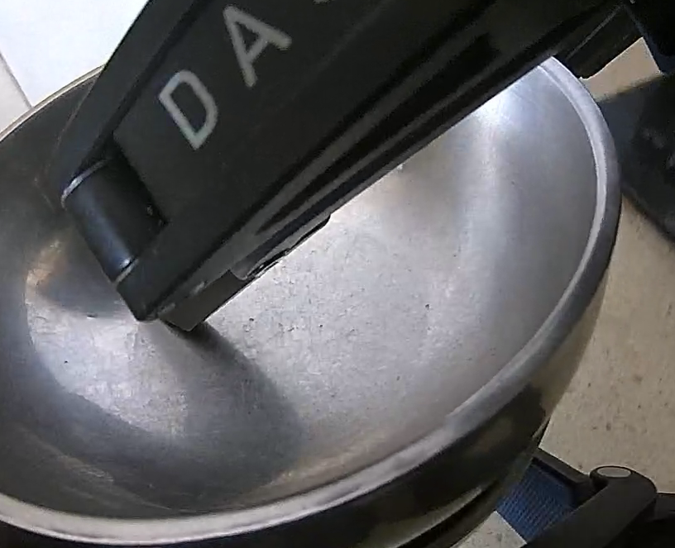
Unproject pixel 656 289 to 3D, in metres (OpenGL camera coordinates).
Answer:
(0.119, -0.005, -0.208)

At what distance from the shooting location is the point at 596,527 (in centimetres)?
7.7

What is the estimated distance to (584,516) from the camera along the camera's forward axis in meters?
0.080

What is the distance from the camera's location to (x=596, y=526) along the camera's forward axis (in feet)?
0.253

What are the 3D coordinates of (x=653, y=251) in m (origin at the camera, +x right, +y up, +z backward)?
(0.123, 0.009, -0.217)

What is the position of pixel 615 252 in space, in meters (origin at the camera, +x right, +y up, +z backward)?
(0.108, 0.009, -0.221)

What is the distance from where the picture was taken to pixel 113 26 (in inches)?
9.64

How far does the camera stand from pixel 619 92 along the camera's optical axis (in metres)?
0.273

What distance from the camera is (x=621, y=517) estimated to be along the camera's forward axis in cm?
7.9

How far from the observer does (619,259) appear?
0.219 m

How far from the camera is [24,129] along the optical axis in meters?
0.126

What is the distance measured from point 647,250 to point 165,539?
21.5cm

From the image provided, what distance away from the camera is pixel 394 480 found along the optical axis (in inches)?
2.29
